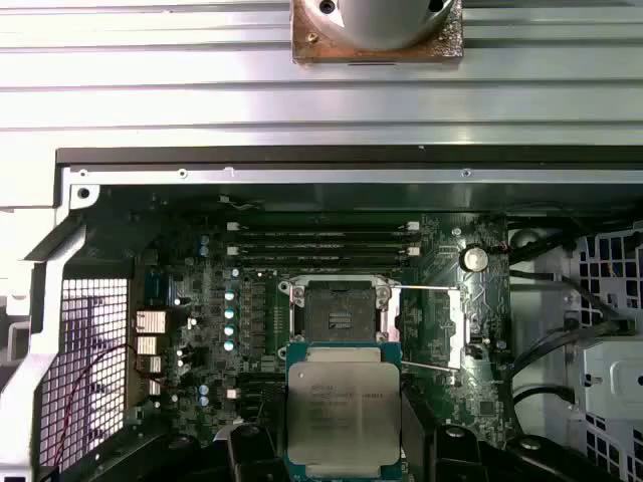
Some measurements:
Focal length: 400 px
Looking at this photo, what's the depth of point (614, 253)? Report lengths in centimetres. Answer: 29.7
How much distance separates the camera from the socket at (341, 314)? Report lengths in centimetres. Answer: 33.1
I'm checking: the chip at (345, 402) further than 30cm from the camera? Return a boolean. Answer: false
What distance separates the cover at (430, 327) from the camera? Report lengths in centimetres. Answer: 33.3
